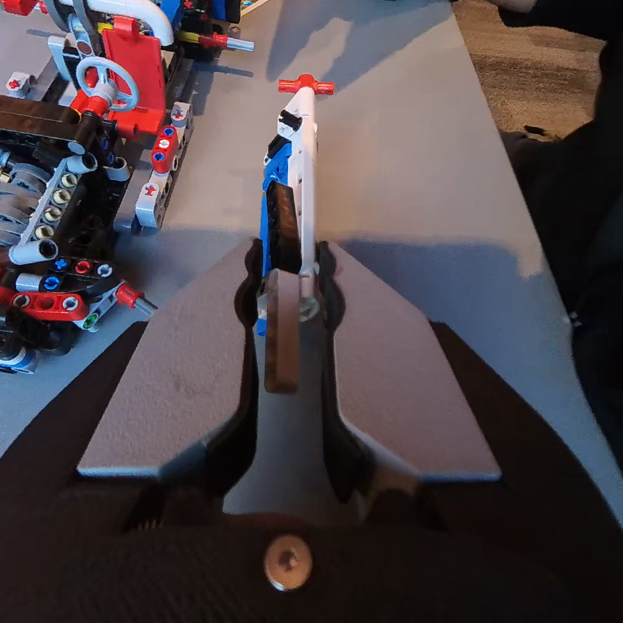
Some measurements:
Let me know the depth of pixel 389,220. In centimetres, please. Approximately 20.9 cm
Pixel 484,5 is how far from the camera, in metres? Approximately 1.594 m
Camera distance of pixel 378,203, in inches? Approximately 8.3 in
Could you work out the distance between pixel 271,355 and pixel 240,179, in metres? Approximately 0.120 m
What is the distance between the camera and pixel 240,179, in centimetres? Approximately 20.3 cm
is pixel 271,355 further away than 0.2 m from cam No
